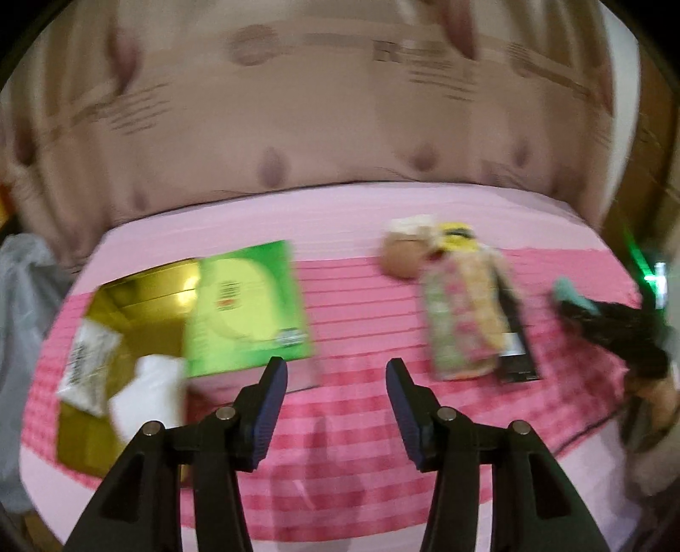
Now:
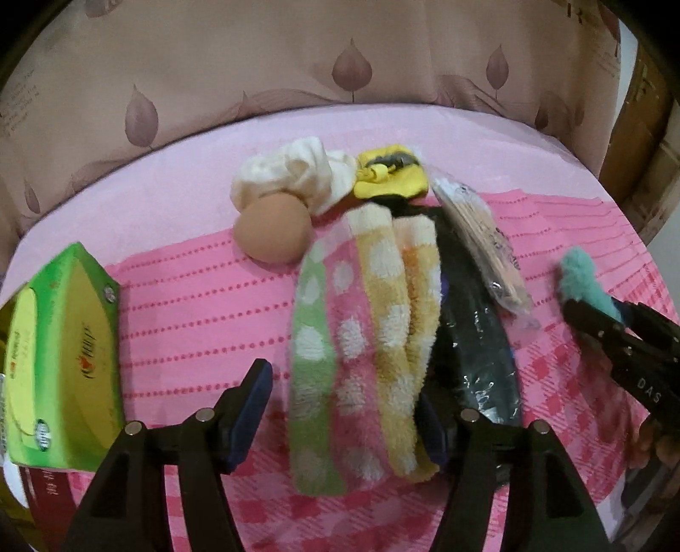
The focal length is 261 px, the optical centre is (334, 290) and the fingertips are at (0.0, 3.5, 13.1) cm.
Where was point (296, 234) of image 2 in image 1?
[416, 264]
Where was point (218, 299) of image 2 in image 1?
[373, 292]
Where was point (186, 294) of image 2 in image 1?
[350, 288]
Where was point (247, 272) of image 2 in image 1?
[387, 281]
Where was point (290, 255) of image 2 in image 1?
[413, 274]
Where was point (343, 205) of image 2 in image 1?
[439, 252]
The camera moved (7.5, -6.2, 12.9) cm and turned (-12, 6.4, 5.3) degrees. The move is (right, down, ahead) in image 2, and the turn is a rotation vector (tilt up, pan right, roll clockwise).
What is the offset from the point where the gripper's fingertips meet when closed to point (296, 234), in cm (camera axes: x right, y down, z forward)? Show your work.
In image 1: (416, 264)
Lens distortion: too large to triangulate
Depth by eye ≈ 13.8 cm
Right of the camera = (x − centre x) × depth / focal length = (296 − 334) × 13.8 / 261 = -2.0 cm
Down from the camera = (y − centre y) × depth / focal length = (234 − 290) × 13.8 / 261 = -3.0 cm
Offset = (right, down, depth) − fingertips = (-2.0, -3.0, 13.8) − (0.0, 3.5, 13.1) = (-2.0, -6.5, 0.7) cm
Between the fingers? no
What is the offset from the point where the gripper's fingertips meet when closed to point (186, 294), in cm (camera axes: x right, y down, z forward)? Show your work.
In image 1: (350, 288)
Lens distortion: too large to triangulate
Depth by eye ≈ 14.3 cm
Right of the camera ≈ -9.1 cm
Down from the camera ≈ 0.3 cm
Offset = (right, down, depth) − fingertips = (-9.1, 0.3, 14.3) − (0.0, 3.5, 13.1) = (-9.1, -3.2, 1.2) cm
Between the fingers? no
